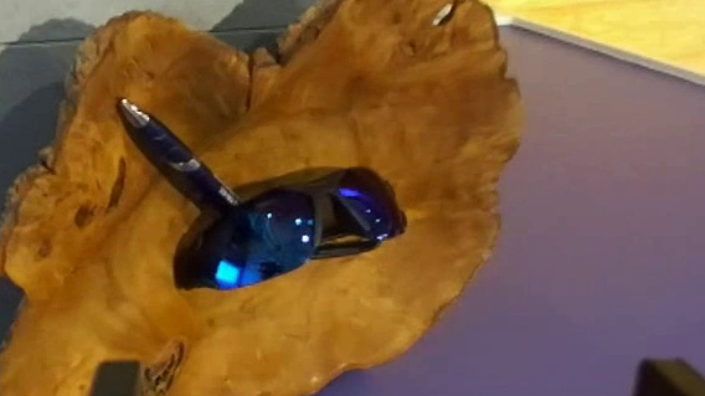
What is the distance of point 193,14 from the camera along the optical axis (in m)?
0.412

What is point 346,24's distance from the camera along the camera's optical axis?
42.1 centimetres

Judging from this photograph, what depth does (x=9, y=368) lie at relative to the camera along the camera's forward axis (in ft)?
1.187

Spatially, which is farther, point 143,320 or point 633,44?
point 633,44

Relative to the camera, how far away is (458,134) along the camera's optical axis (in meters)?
0.512

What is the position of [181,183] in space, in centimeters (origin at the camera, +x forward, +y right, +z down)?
(41.5, -7.9, -0.7)

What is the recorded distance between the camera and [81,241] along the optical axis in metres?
0.376

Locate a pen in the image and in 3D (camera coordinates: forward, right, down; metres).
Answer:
[175, 158], at (0.392, -0.077, -0.018)

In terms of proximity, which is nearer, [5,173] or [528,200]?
[5,173]

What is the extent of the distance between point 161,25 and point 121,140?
5.6 centimetres

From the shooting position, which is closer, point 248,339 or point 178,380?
point 178,380

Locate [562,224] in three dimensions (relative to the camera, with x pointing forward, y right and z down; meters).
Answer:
(0.820, 0.177, 0.024)

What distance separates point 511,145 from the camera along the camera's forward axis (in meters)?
0.518

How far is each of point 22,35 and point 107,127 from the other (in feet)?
0.168

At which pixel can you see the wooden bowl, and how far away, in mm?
(309, 325), 507 mm

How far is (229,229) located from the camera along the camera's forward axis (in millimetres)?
435

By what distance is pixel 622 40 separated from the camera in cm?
190.2

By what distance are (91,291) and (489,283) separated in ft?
1.209

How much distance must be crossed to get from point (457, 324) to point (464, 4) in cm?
25.5
